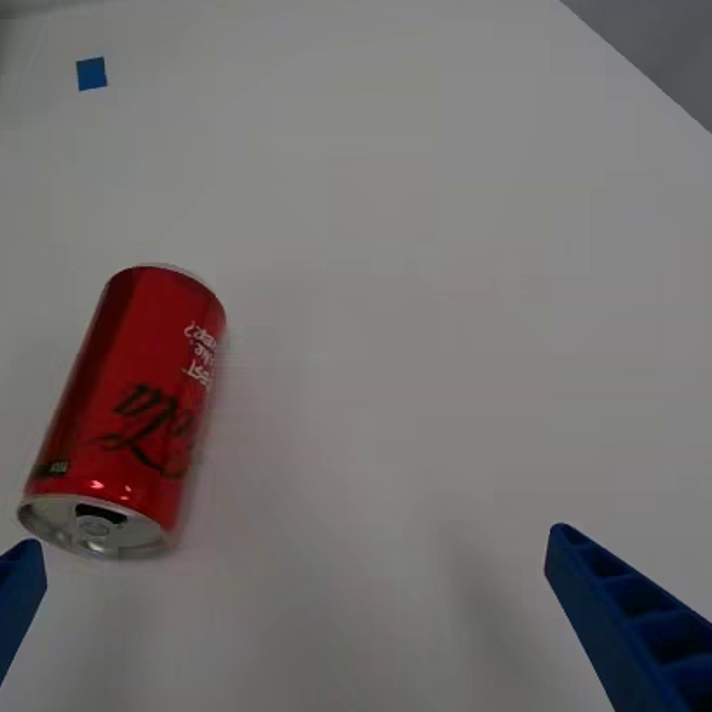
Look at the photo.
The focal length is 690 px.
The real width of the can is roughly 5.2 centimeters.
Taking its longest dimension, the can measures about 11.3 centimeters.
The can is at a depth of 23.0 centimeters.
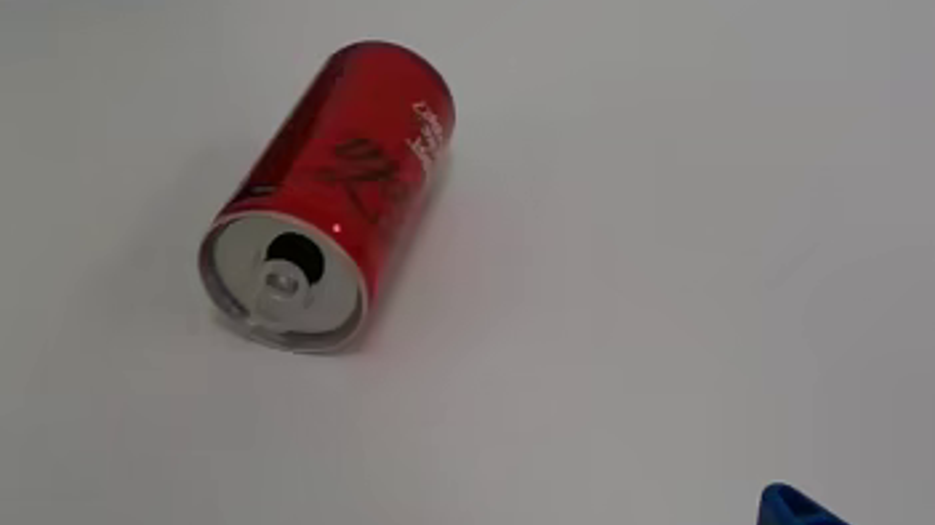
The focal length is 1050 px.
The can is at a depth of 29.9 centimeters.
